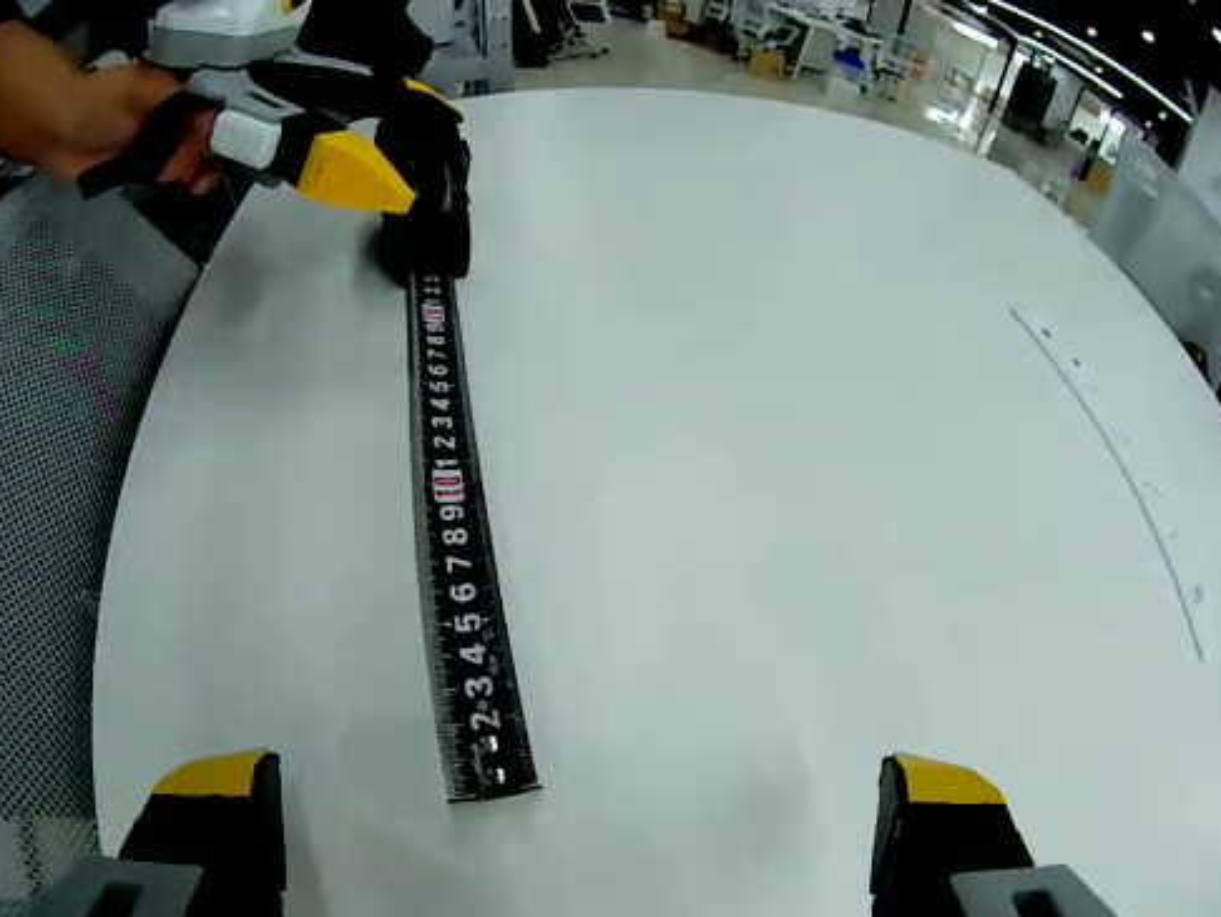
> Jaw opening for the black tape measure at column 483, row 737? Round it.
1 inch
